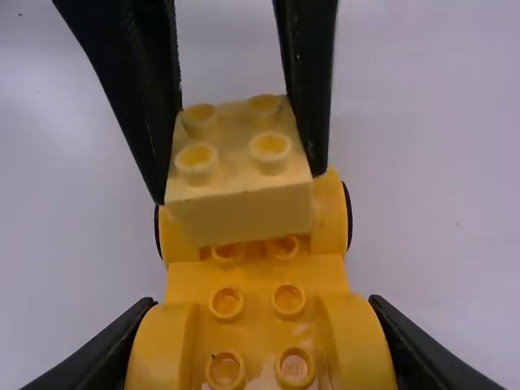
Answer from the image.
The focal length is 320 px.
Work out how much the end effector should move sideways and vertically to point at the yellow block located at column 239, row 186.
0.6 centimeters left, then 4.4 centimeters up
